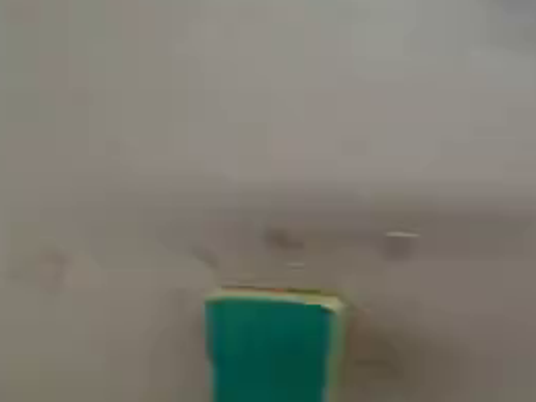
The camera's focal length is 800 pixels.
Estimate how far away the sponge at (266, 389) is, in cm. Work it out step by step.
Real size ≈ 6.1 cm
Edge pixels: (214, 386), (332, 393)
Size in the image = √((332 − 214)² + (393 − 386)²) = 118 px
Distance from the camera = focal length × real size / size in the image = 800 × 6.1 / 118 = 41.4 cm
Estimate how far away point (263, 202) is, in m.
0.425
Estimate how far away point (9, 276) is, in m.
0.437
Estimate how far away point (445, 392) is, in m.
0.439
